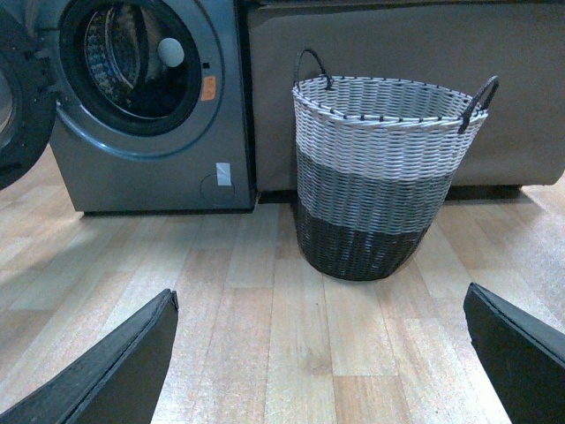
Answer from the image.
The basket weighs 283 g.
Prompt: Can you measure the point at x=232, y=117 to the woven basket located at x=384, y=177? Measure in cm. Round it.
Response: 45

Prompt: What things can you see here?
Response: washing machine, basket, wooden floor, gripper fingers

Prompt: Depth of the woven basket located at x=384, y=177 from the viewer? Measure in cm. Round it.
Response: 70

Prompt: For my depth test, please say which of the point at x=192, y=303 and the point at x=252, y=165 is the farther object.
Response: point at x=252, y=165

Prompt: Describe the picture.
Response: A two-tone woven basket with handles stands on a light wooden floor beside a grey front-loading washing machine with its door open, with dark gripper fingers at the lower edges.

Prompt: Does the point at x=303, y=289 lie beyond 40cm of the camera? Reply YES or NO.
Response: YES.

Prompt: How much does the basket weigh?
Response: 283 g

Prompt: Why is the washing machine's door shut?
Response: The washing machine's door is not shut; it is open.

